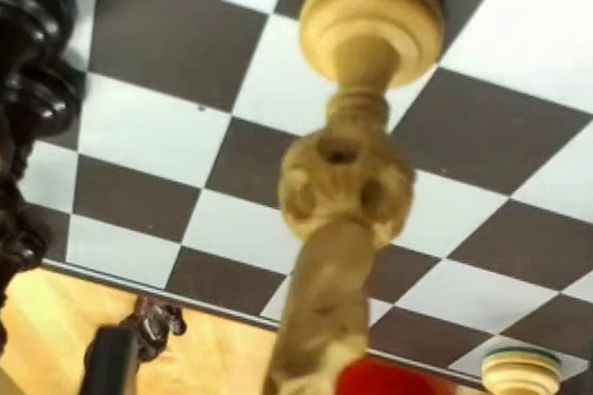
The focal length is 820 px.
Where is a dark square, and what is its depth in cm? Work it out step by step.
Pixel: (177, 38)
Endpoints: (96, 17), (247, 64)
Span in the image = sqrt((247 - 96)**2 + (64 - 17)**2) = 158 px
True span ~ 3.7 cm
Depth = focal length * true span / span in the image = 820 * 3.7 / 158 = 19.2 cm
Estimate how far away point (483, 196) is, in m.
0.22
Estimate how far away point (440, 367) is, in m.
0.33
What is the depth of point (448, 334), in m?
0.30
